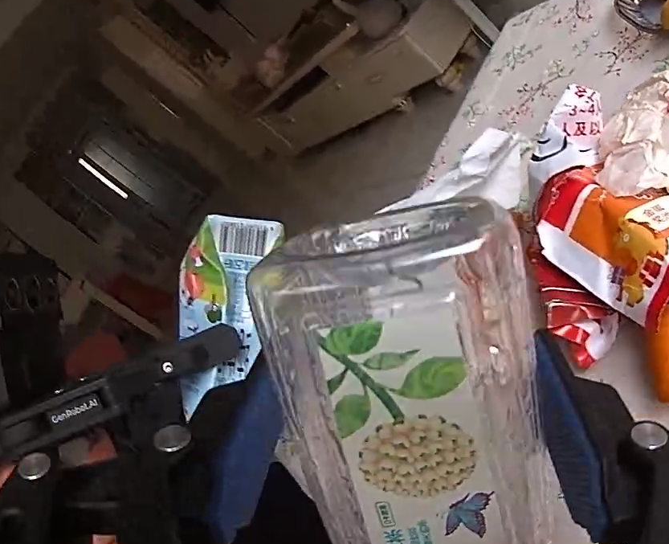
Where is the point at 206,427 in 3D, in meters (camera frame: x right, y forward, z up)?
(-0.025, 0.089, -0.030)

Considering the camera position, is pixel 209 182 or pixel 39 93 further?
pixel 209 182

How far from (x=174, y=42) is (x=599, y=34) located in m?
3.473

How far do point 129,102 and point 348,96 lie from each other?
11.330ft

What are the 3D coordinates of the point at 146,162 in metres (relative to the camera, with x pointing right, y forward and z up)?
(-2.046, 4.954, 1.111)

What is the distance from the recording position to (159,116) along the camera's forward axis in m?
4.589

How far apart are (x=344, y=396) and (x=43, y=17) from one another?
4.216 metres

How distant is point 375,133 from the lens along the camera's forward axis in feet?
6.706

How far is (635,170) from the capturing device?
17.3 centimetres

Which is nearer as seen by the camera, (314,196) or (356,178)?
(356,178)

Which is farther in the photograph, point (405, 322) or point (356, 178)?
point (356, 178)

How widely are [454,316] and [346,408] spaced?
2.9 centimetres

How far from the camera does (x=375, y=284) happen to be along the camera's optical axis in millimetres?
94

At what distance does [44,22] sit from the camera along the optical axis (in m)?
3.086

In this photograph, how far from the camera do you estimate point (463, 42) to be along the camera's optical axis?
154.9 centimetres

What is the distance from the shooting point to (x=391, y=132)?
1896 mm

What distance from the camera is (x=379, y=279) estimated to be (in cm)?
9.4
